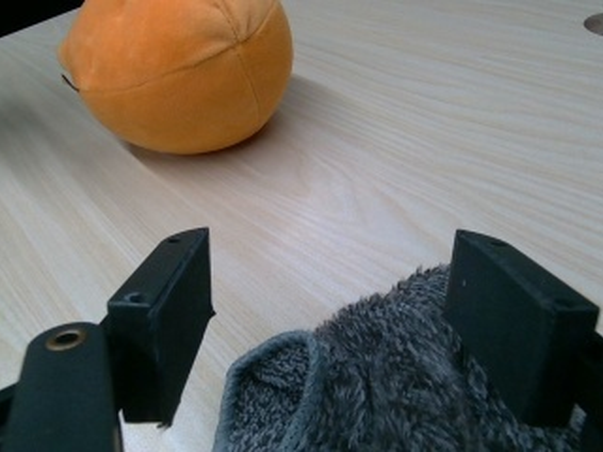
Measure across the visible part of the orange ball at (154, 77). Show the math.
Actual span ≈ 12.5 cm
Edges: (70, 77), (289, 77)
Apparent span = 289 - 70 = 219 px
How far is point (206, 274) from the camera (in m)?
0.099
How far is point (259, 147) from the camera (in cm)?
26.2
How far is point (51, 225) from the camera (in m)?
0.238
